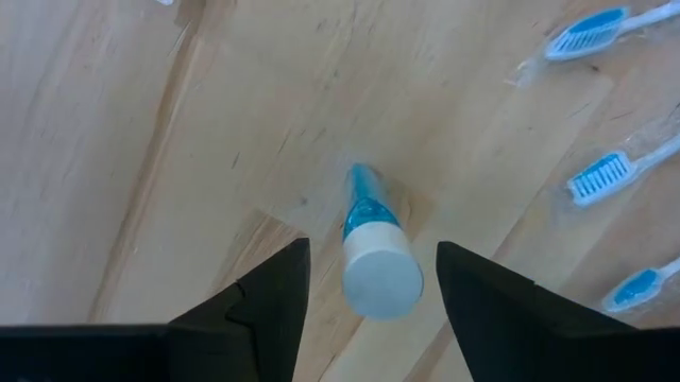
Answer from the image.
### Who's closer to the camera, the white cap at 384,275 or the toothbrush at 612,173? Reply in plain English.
Depth-wise, of the white cap at 384,275 and the toothbrush at 612,173, the nearer is the white cap.

